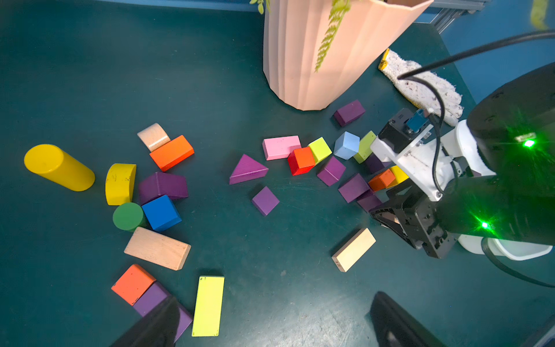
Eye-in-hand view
A list of the two items meant to run from left to right was accidentally written right to left. Which item heads that mistaken list, the purple brick seen at (153,297) or the wedge?
Answer:
the wedge
If the image is given a quarter turn clockwise, would the purple brick seen at (153,297) end up below or above the wedge?
Answer:
above
If you read the image row by row starting at the top edge, which of the purple brick seen at (153,297) or the wedge comes up first?
Answer:
the wedge
